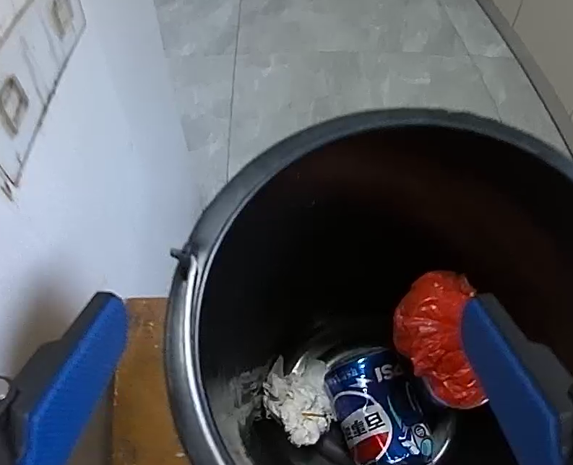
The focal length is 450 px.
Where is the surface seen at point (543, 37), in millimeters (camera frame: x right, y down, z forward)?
(787, -567, 1081)

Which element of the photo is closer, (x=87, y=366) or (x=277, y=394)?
(x=87, y=366)

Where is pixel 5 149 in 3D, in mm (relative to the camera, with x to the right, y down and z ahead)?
(-179, -47, 237)

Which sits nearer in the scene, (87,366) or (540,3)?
(87,366)

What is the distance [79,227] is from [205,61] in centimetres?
106.0

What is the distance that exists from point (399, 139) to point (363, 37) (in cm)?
126.0

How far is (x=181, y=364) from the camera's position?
6.35 inches

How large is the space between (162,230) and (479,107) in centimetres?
98.4

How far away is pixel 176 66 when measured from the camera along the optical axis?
4.153 ft

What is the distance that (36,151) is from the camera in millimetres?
278

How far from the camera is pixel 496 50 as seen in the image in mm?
1316

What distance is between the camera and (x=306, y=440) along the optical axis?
0.326 metres

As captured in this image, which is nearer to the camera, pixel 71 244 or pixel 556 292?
pixel 556 292

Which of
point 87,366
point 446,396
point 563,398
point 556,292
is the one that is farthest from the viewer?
point 446,396

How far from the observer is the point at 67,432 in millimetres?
78

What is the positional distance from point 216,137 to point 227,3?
666mm

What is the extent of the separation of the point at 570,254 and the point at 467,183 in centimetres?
8.1

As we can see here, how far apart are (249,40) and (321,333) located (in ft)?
3.905

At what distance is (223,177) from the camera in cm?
105.3

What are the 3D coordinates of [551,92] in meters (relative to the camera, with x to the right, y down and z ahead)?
(0.802, -0.397, 1.106)

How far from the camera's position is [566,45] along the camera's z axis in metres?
0.974

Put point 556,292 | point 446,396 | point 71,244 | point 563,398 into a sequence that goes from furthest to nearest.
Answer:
point 71,244 > point 446,396 > point 556,292 > point 563,398

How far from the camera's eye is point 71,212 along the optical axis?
341 millimetres
